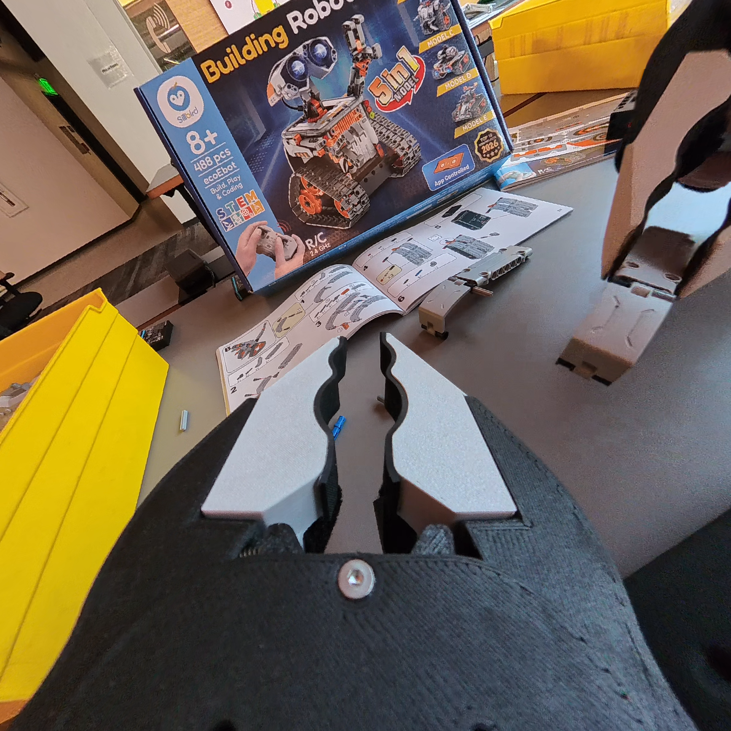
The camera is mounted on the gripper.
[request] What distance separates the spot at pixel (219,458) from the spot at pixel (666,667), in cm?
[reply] Looks like 14.6 centimeters.
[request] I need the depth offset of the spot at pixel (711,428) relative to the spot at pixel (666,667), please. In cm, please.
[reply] By about 5.0 centimeters.
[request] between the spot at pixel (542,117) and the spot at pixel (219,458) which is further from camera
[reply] The spot at pixel (542,117) is deeper.
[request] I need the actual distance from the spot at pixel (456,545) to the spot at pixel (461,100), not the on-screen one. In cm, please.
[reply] approx 40.3 centimeters
